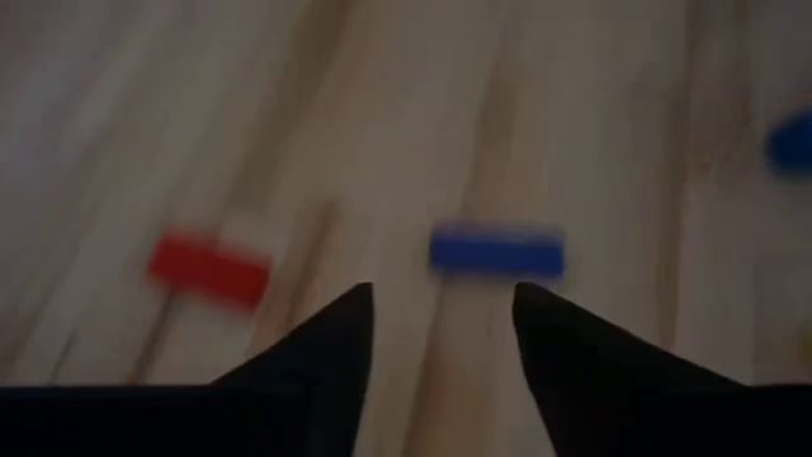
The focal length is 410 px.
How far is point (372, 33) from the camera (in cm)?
28.7
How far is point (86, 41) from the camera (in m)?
0.269
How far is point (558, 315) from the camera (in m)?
0.083
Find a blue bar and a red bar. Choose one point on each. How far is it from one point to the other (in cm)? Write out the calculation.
Blue bar: at (494, 249), depth ≈ 22.8 cm
Red bar: at (208, 269), depth ≈ 21.3 cm
Difference in the image plane ≈ 15.2 cm
Depth difference = 22.8 - 21.3 = 1.5 cm
Distance = √(difference in the image plane² + depth difference²) = √(15.2² + 1.5²) = 15.3 cm
